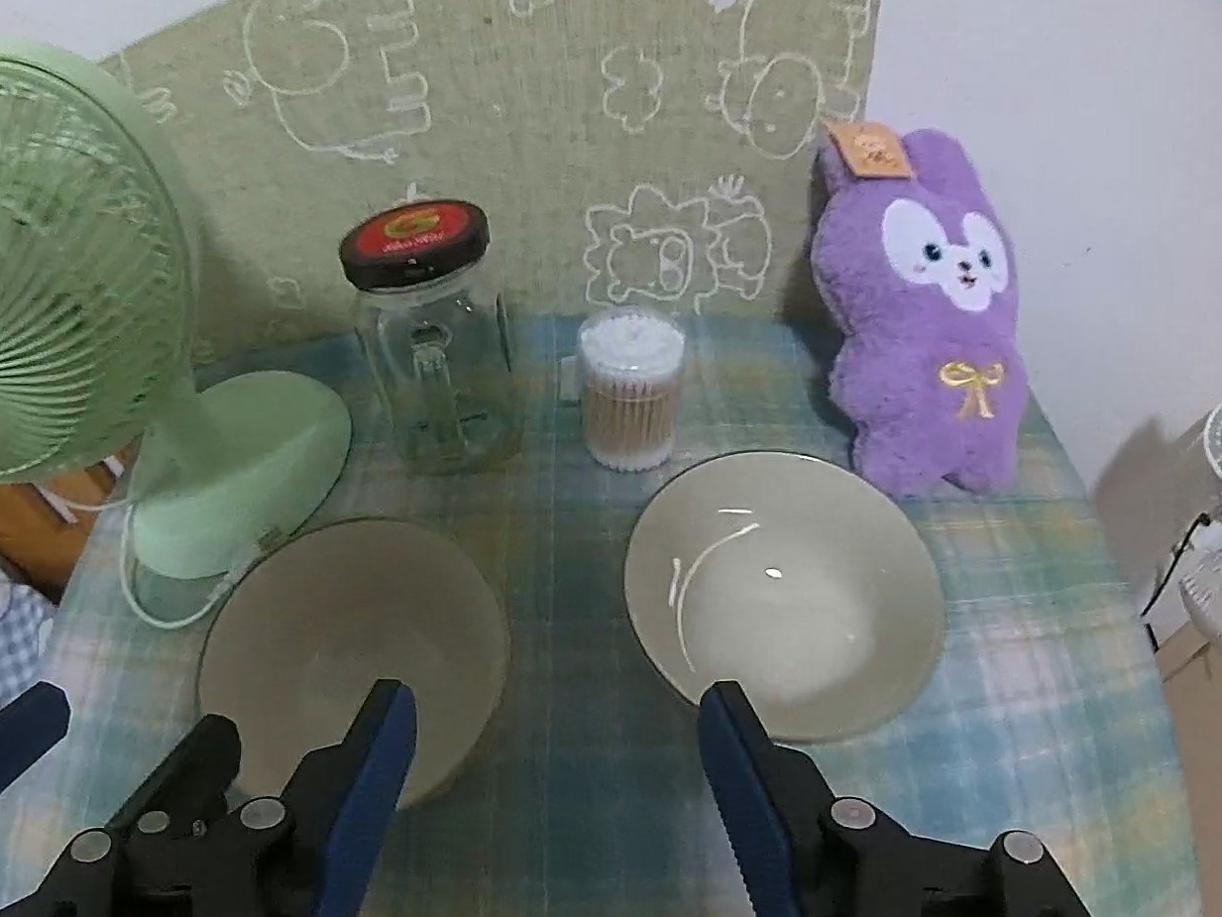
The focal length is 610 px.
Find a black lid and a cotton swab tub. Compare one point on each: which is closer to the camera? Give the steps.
Black lid: at (416, 263), depth ≈ 23.9 cm
Cotton swab tub: at (630, 391), depth ≈ 29.2 cm
Comparison: 23.9 < 29.2
Answer: black lid
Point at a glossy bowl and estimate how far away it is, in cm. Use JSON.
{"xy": [784, 594], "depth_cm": 25.5}
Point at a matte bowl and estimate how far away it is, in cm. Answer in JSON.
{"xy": [353, 643], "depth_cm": 25.1}
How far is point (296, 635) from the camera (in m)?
0.24
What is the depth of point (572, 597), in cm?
29.6
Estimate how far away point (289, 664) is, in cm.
23.8
